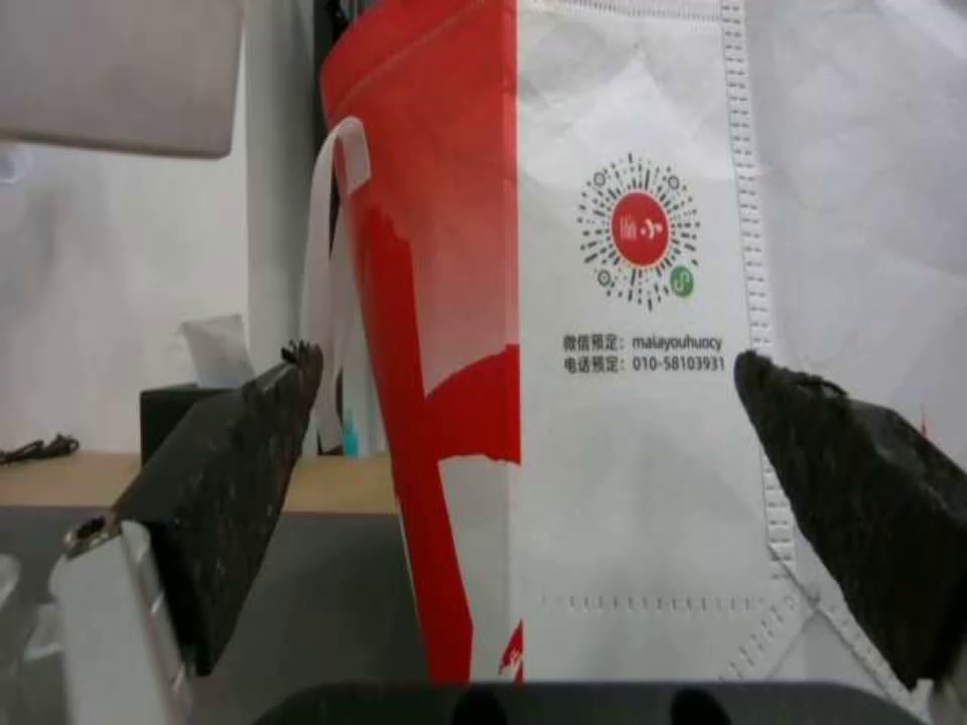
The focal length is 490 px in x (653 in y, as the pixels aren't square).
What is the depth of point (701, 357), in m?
0.181
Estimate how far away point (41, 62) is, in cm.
23.3
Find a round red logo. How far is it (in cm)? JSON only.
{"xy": [640, 223], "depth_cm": 18.7}
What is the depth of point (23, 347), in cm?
87.9
